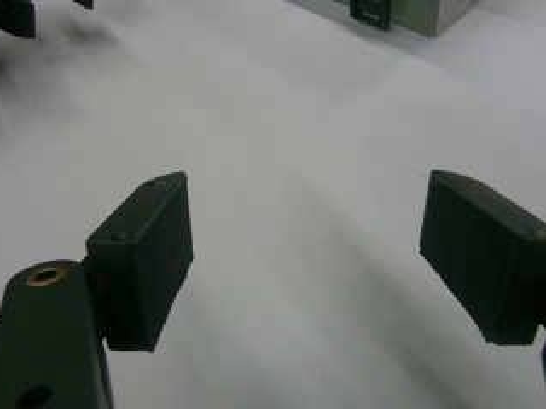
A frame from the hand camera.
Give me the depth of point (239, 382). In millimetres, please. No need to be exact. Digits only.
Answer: 133
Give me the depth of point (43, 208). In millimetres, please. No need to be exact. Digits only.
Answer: 215
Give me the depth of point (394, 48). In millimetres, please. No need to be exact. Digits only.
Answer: 203
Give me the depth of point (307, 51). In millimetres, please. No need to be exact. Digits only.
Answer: 222
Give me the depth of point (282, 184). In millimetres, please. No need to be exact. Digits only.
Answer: 175
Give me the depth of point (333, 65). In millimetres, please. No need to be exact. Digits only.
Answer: 209
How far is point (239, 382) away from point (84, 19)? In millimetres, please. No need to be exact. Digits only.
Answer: 347
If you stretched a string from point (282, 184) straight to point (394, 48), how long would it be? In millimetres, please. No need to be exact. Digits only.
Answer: 104
